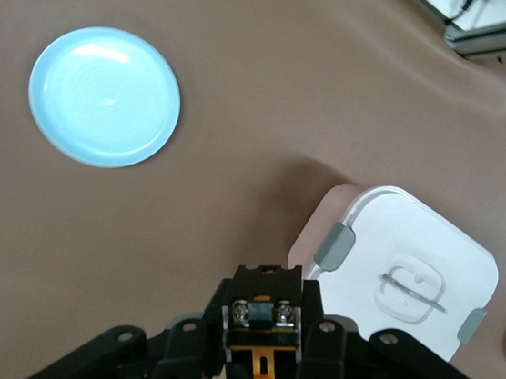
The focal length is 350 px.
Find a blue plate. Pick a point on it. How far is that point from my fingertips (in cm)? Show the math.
Where the fingertips would meet: at (268, 311), depth ~ 16.4 cm
Blue plate: at (104, 96), depth ~ 49.0 cm
Forward = object depth - fingertip depth = 49.0 - 16.4 = 32.6 cm
Right of the fingertips ~ -25.0 cm
Down from the fingertips ~ -17.6 cm
Distance = sqrt(forward**2 + right**2 + down**2) = sqrt(32.6**2 + (-25.0)**2 + (-17.6)**2) = 44.7 cm
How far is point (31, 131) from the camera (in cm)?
47.6
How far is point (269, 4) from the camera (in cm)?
53.6
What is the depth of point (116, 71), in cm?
48.7
